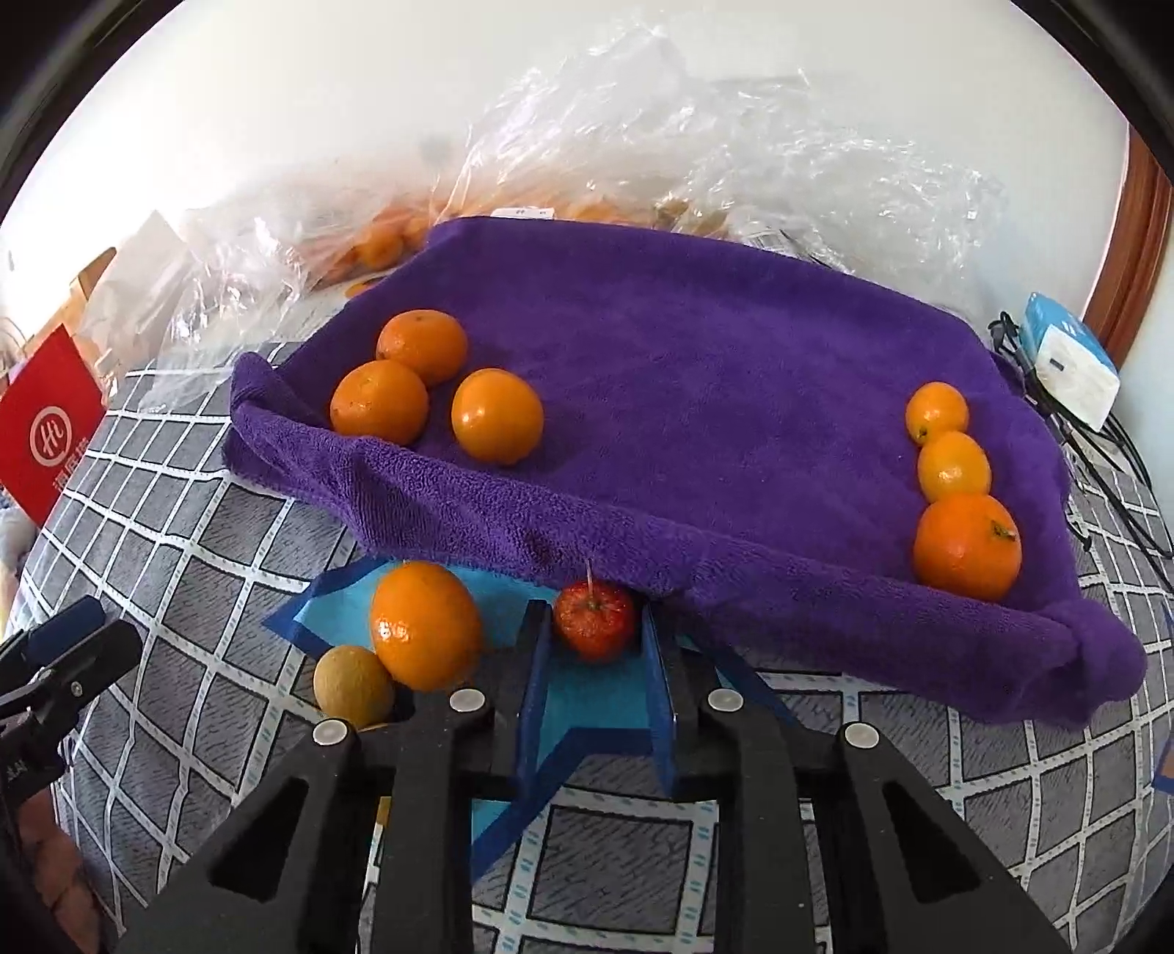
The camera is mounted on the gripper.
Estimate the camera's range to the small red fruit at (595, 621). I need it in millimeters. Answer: Depth: 110 mm.
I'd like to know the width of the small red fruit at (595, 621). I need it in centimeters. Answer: It's about 2.2 cm across.
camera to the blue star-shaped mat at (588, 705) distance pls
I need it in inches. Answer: The camera is 4.5 in from the blue star-shaped mat at (588, 705).
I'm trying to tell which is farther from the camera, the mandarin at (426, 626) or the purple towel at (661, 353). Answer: The purple towel is further.
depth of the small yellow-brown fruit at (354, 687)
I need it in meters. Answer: It's about 0.097 m away.
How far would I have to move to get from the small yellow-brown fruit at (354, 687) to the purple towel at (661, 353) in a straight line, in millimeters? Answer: I get 182 mm.
